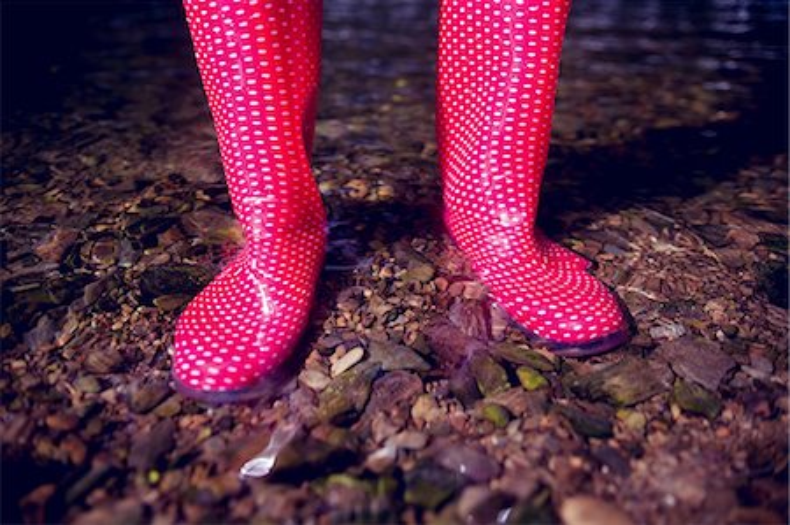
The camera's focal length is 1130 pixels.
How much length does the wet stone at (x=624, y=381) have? 3.1 inches
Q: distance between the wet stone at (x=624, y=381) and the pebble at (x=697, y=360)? 2.8 inches
